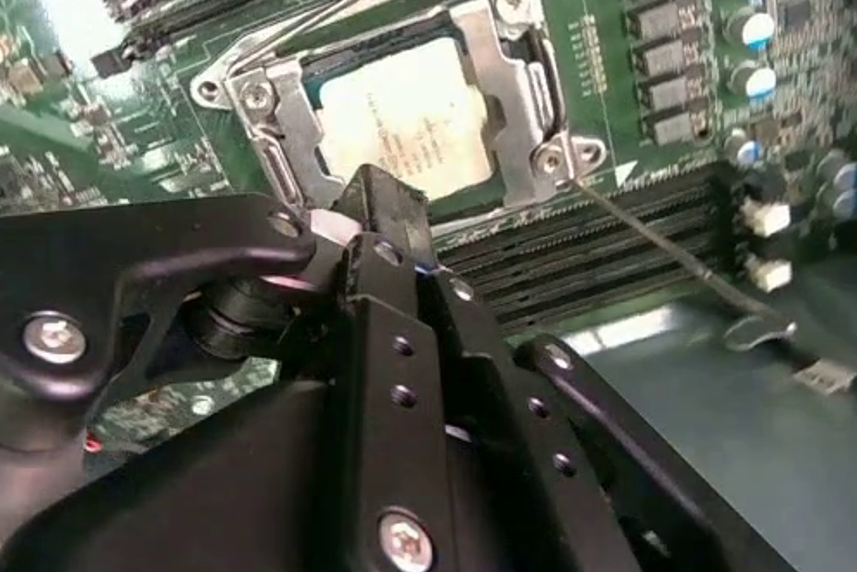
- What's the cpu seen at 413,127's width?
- About 1.8 inches.
